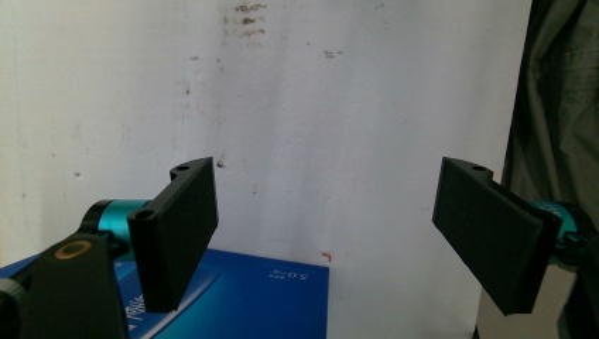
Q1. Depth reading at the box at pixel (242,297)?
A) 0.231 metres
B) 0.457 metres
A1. A

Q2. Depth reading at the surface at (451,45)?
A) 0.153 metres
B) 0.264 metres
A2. B

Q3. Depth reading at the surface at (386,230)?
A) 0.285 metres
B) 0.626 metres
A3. A

